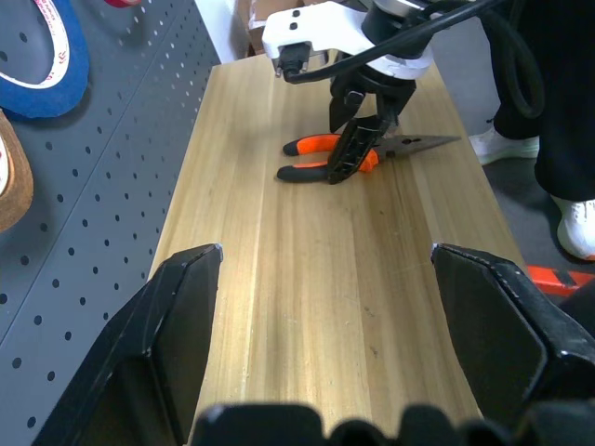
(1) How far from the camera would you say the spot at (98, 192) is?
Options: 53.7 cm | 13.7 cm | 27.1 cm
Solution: 27.1 cm
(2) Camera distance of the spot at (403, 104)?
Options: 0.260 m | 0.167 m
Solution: 0.260 m
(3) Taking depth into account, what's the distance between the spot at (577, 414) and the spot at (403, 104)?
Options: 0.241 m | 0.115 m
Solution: 0.241 m
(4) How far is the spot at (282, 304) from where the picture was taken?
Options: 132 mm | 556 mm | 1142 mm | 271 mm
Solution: 271 mm
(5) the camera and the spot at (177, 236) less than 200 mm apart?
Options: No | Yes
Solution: No
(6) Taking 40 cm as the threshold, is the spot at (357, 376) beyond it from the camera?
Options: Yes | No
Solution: No
